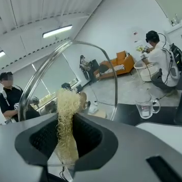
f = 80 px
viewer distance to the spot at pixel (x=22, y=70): 2.66 m
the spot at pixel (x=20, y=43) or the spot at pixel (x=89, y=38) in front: The spot at pixel (x=20, y=43)
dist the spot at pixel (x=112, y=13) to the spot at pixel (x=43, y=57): 3.63 m
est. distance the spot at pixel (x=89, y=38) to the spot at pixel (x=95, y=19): 0.92 m
